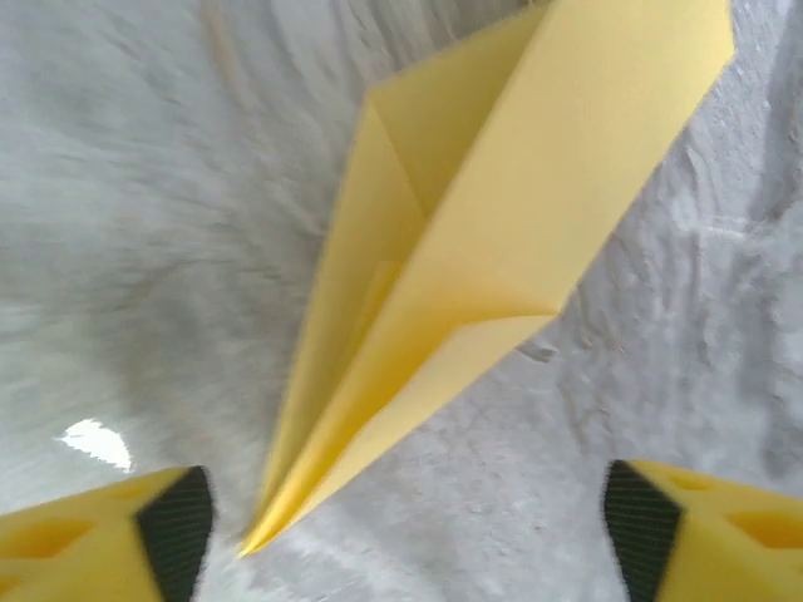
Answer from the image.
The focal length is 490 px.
**Question:** Work out where to send the fingers, relative to themselves, to reach the yellow paper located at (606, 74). Give it in cm. A rough figure will do. Use a full sentence.
**Answer:** The move is 5 cm to the right, 7 cm up and 6 cm forward.

